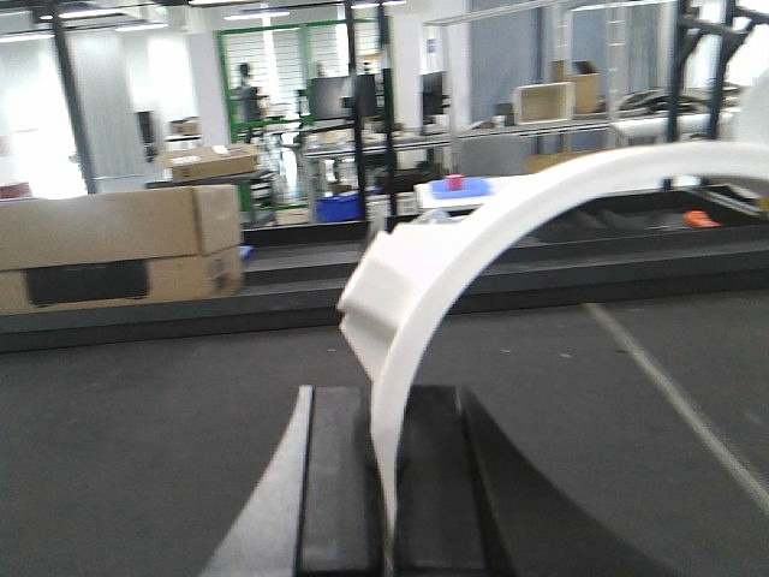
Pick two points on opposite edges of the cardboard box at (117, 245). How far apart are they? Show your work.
Actual size ~ 20.7 cm
Endpoints: (114, 193), (122, 304)
Size in pixels = sqrt((122 - 114)**2 + (304 - 193)**2) = 111 px
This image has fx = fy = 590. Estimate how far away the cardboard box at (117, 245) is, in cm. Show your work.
Distance = focal length * actual size / size in pixels = 590 * 20.7 / 111 = 110.0 cm
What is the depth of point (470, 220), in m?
0.096
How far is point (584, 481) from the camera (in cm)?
65.9
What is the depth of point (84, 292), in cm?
112.1
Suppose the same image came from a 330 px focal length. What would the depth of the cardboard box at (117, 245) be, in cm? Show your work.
Distance = focal length * actual size / size in pixels = 330 * 20.7 / 111 = 61.5 cm
